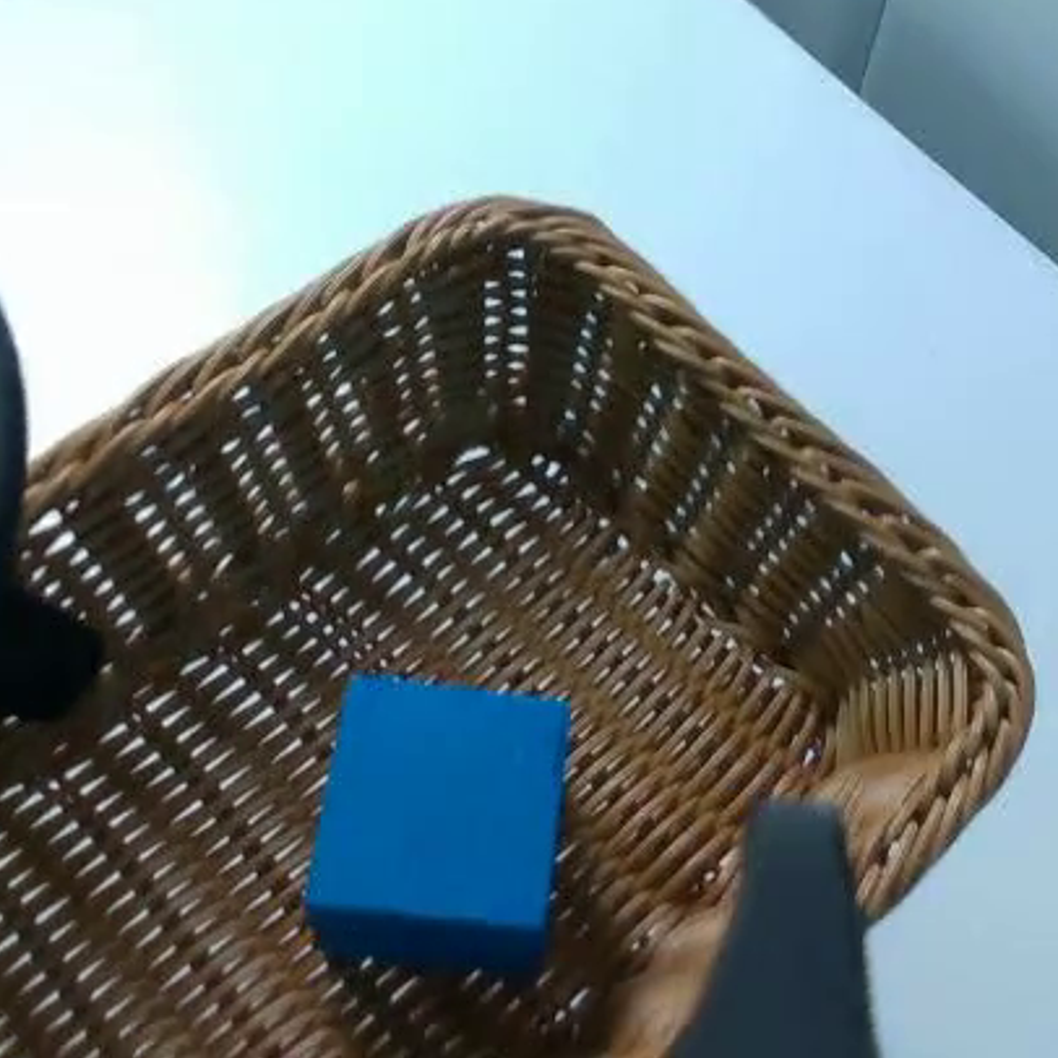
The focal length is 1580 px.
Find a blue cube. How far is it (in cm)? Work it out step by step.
Location: (431, 871)
Edges: (321, 812), (556, 842)
Apparent size = √((556 − 321)² + (842 − 812)²) = 237 px
Real size ≈ 5.0 cm
Depth = focal length × real size / apparent size = 1580 × 5.0 / 237 = 33.3 cm
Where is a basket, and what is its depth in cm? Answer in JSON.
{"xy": [483, 459], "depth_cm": 55.5}
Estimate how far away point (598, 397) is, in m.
0.514
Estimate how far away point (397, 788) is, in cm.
34.0
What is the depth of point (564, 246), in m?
0.477
